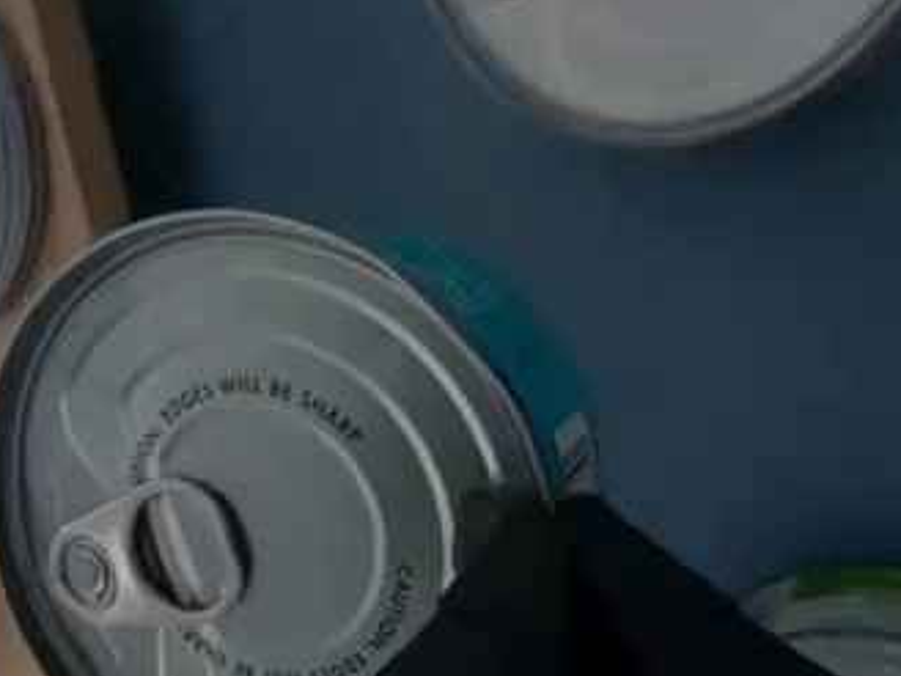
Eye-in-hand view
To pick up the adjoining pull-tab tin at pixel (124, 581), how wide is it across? 0.020 m
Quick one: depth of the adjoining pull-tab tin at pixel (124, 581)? 0.119 m
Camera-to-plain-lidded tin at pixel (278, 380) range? 0.111 m
